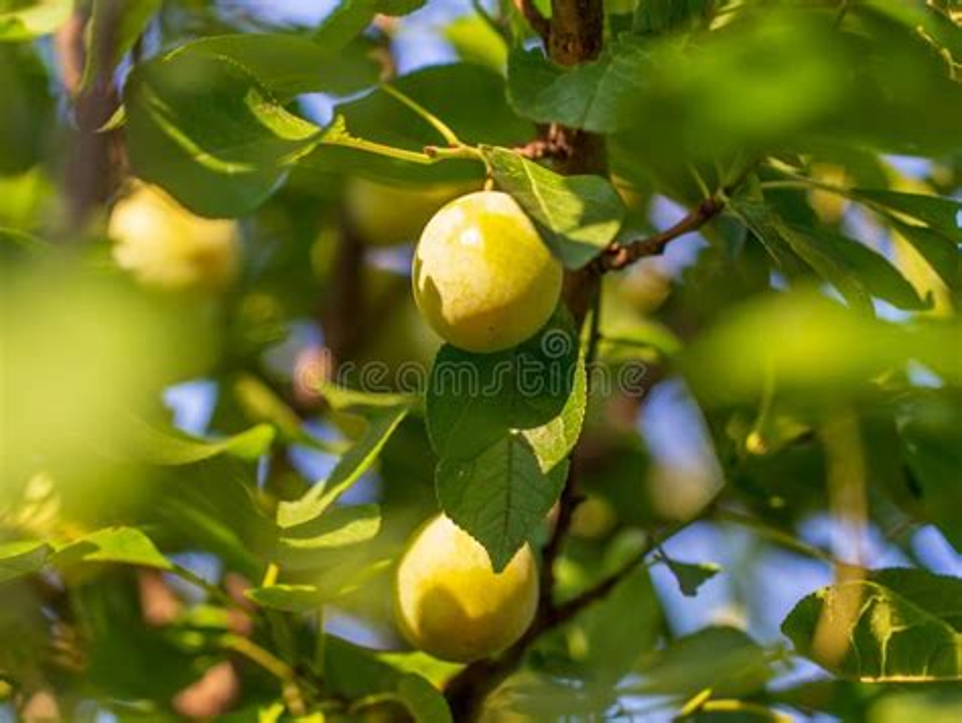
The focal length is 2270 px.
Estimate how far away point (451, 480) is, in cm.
50.5
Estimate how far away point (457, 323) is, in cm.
49.0
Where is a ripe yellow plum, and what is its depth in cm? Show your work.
Location: (484, 273)
Edges: (463, 195), (504, 348)
Size in pixels = √((504 - 463)² + (348 - 195)²) = 158 px
Real size ≈ 3.4 cm
Depth = focal length · real size / size in pixels = 2270 · 3.4 / 158 = 48.8 cm
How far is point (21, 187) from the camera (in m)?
0.678
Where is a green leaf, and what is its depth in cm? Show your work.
Location: (230, 114)
Edges: (130, 159), (364, 55)
Size in pixels = √((364 - 130)² + (159 - 55)²) = 256 px
Real size ≈ 5.5 cm
Depth = focal length · real size / size in pixels = 2270 · 5.5 / 256 = 48.8 cm
